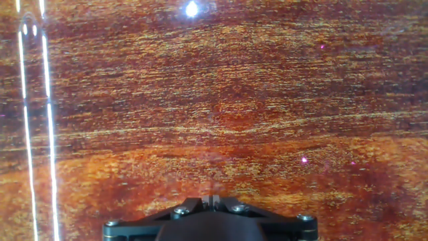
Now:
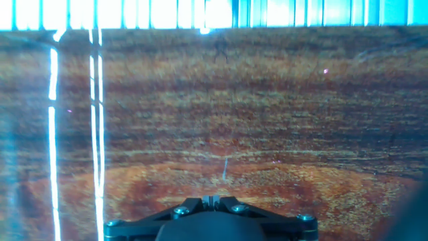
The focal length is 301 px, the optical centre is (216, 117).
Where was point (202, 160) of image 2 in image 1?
[209, 139]
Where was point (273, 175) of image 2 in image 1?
[324, 155]
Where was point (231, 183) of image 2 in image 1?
[258, 173]
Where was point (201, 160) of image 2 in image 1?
[207, 139]
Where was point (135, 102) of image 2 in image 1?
[94, 51]
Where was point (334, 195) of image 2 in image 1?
[423, 182]
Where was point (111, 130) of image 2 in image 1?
[57, 99]
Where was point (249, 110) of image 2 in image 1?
[281, 54]
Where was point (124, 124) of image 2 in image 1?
[77, 89]
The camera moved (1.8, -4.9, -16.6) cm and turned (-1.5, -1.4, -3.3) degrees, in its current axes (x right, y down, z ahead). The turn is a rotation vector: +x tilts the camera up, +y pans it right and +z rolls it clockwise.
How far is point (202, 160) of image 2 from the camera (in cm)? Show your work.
In image 1: (209, 139)
Lens distortion: small
With the camera's turn undone = (209, 139) rotated by (1.5, 1.4, 3.3) degrees = (215, 131)
Disparity in y = 131 − 160 = -29 px
Pixels from centre = 131 − 117 = 14 px
Depth = (focal length × move down − pixels from centre × move ahead) ÷ disparity = (301 × (-4.9) − 14 × (-16.6)) ÷ (-29) = (-1474.9 − (-232.4)) ÷ (-29) = -1242.5 ÷ (-29) = 42.8 cm
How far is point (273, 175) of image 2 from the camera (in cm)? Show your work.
In image 1: (324, 155)
Lens distortion: small
With the camera's turn undone = (324, 155) rotated by (1.5, 1.4, 3.3) degrees = (330, 154)
Disparity in x = 330 − 273 = 57 px
Pixels from centre = 330 − 216 = 114 px
Depth = (focal length × move right − pixels from centre × move ahead) ÷ disparity = (301 × 1.8 − 114 × (-16.6)) ÷ 57 = (541.8 − (-1892.4)) ÷ 57 = 2434.2 ÷ 57 = 42.7 cm
